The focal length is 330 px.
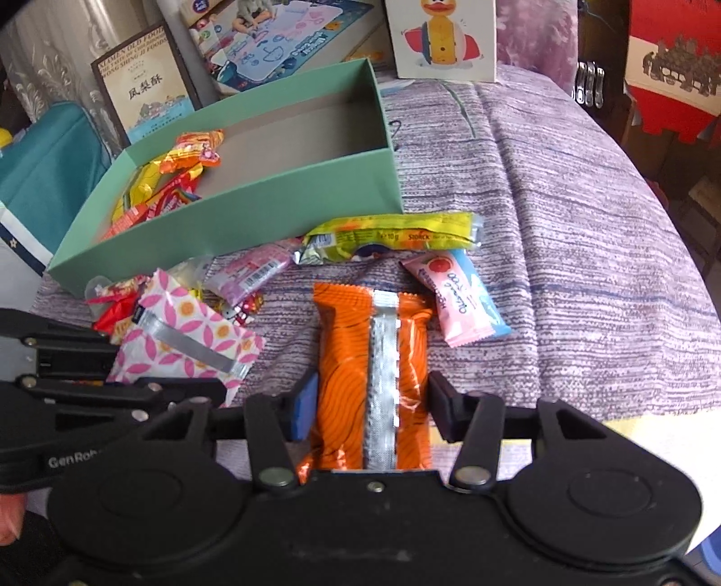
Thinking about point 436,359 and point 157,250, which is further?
point 157,250

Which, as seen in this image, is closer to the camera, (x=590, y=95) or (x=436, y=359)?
(x=436, y=359)

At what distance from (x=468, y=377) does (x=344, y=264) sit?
0.111 metres

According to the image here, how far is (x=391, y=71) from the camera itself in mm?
423

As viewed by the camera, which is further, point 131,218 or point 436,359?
point 131,218

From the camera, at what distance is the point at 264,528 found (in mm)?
42

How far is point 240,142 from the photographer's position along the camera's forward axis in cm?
36.2

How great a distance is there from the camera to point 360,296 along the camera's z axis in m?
0.157

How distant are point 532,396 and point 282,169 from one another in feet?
0.943

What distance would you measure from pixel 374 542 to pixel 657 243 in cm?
29.8

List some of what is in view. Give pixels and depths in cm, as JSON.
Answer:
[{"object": "pink-blue packet", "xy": [455, 297], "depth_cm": 18.0}, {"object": "green box", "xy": [270, 211], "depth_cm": 22.3}, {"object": "duck card", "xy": [444, 38], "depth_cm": 32.8}, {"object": "orange wrapped bar", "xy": [371, 356], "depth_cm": 13.9}, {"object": "yellow-green candy strip", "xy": [392, 237], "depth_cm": 19.3}]

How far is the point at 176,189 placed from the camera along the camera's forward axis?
10.73 inches

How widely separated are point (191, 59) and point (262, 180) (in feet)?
1.559

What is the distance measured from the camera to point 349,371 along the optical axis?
0.443ft

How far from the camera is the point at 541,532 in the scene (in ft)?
0.125

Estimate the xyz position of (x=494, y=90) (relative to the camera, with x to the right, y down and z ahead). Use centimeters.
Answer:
(15.1, -25.8, 34.3)

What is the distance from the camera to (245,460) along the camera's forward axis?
0.498 feet

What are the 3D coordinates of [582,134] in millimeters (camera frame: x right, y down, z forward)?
(238, -185, 294)
